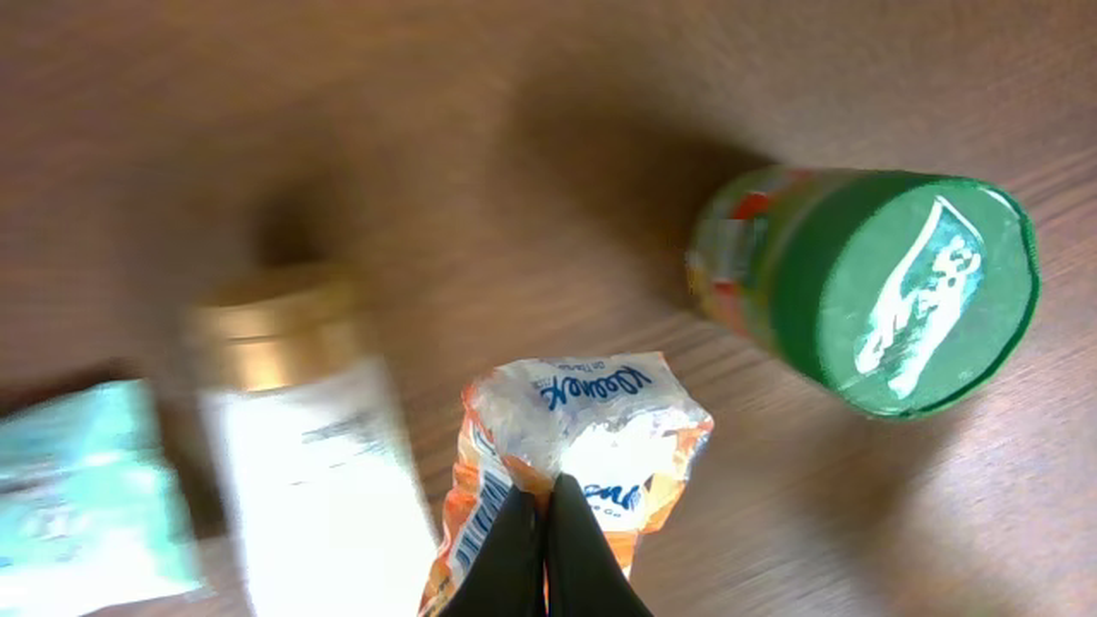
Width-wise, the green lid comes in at 6.9 cm.
